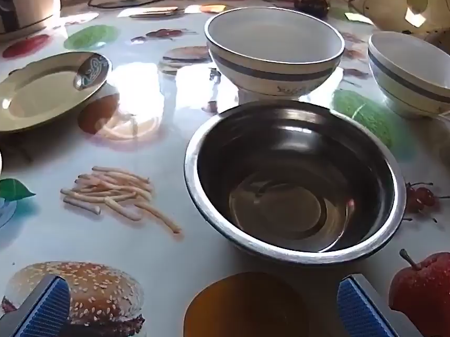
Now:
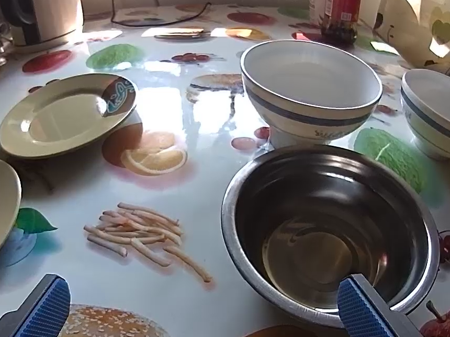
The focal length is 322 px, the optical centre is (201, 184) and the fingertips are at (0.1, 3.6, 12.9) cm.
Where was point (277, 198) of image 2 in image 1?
[242, 152]
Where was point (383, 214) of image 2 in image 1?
[348, 163]
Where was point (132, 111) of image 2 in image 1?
[105, 83]
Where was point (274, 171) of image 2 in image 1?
[238, 126]
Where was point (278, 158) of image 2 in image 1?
[241, 114]
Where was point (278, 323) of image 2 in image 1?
[246, 270]
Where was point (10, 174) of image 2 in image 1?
out of view
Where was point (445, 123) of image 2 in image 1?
[412, 79]
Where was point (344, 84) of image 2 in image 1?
[306, 43]
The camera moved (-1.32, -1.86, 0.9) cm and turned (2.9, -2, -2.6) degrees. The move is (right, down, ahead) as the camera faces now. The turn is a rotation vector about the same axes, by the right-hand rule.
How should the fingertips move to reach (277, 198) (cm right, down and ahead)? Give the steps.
In image 1: (242, 152)
Lens distortion: small
Without the rotation = (242, 152) rotated by (-2.9, 2, 2.6) degrees = (254, 170)
Disparity in y = 170 - 198 = -28 px
Pixels from centre = 170 - 184 = -14 px
Depth = (focal length · move down - pixels from centre · move ahead) / disparity = (322 · (-1.86) - (-14) · 0.9) / (-28) = (-598.92 - (-12.6)) / (-28) = -586.32 / (-28) = 20.9 cm
Right of the camera = (x - centre x) · depth / focal length = (277 - 201) · 20.9 / 322 = 4.9 cm
Down from the camera = (y - centre y) · depth / focal length = (198 - 184) · 20.9 / 322 = 0.9 cm
From the fingertips = (right, down, depth) - fingertips = (4.9, 0.9, 20.9) - (0.1, 3.6, 12.9) = (4.8, -2.7, 8.0) cm
Between the fingers? no
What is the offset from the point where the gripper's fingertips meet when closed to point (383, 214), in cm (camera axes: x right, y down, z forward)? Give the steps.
In image 1: (348, 163)
Lens distortion: too large to triangulate
Depth ≈ 18.5 cm
Right of the camera ≈ 11.9 cm
Down from the camera ≈ 2.0 cm
From the fingertips = (right, down, depth) - fingertips = (11.9, 2.0, 18.5) - (0.1, 3.6, 12.9) = (11.8, -1.6, 5.6) cm
Between the fingers? no
